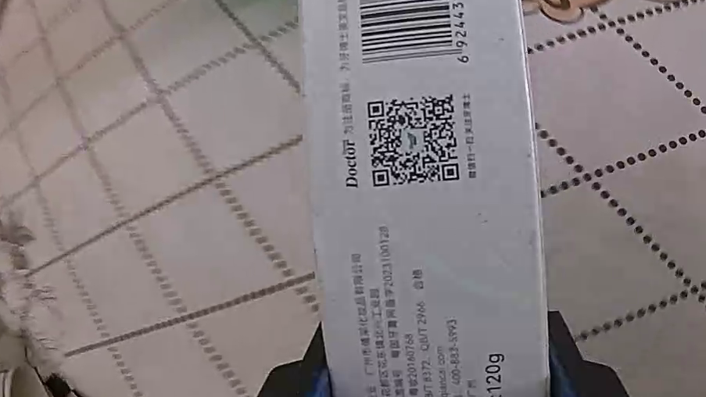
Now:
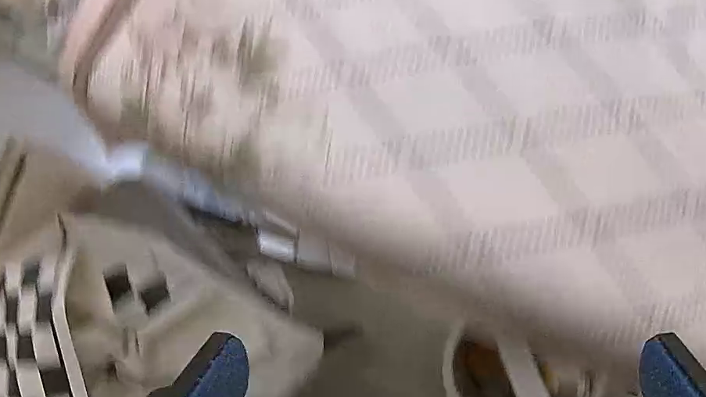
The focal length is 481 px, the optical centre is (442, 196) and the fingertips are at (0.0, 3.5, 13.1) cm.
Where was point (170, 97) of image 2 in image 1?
out of view
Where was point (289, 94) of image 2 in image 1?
[40, 264]
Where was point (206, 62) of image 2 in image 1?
out of view
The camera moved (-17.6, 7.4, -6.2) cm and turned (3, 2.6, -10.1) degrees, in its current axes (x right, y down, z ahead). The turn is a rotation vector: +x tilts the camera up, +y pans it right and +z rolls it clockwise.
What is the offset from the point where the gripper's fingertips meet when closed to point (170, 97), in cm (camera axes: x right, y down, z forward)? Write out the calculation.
Match in image 1: out of view, so can't triangulate
Depth ≈ 27.4 cm
Right of the camera ≈ -17.8 cm
Down from the camera ≈ -6.5 cm
Offset = (right, down, depth) - fingertips = (-17.8, -6.5, 27.4) - (0.0, 3.5, 13.1) = (-17.8, -10.0, 14.3) cm
Would the fingertips close on that exact spot? no
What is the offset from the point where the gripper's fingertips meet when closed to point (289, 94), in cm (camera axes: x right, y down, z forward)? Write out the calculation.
Match in image 1: (40, 264)
Lens distortion: too large to triangulate
Depth ≈ 26.8 cm
Right of the camera ≈ -9.0 cm
Down from the camera ≈ -6.0 cm
Offset = (right, down, depth) - fingertips = (-9.0, -6.0, 26.8) - (0.0, 3.5, 13.1) = (-9.0, -9.5, 13.7) cm
Would the fingertips close on that exact spot? no
